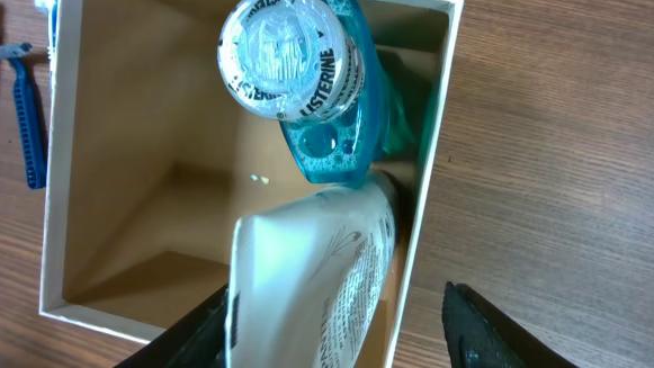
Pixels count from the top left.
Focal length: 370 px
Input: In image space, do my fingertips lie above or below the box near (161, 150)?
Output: below
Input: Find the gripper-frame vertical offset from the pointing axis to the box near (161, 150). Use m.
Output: 0.028 m down
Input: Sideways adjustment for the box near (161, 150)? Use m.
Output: 0.140 m left
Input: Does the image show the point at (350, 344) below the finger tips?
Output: yes
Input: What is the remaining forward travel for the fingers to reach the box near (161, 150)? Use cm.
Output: 16.9 cm
